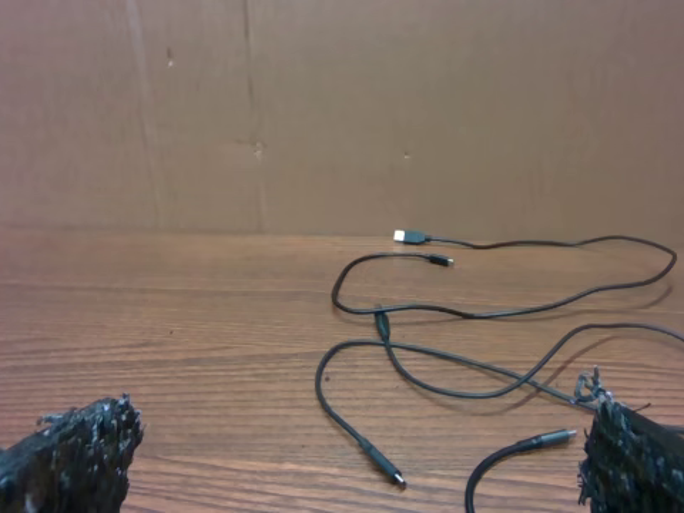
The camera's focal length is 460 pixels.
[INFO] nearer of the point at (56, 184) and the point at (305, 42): The point at (305, 42)
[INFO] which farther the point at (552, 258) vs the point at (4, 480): The point at (552, 258)
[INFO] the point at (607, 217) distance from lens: 59.2 cm
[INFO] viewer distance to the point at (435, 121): 56.7 cm
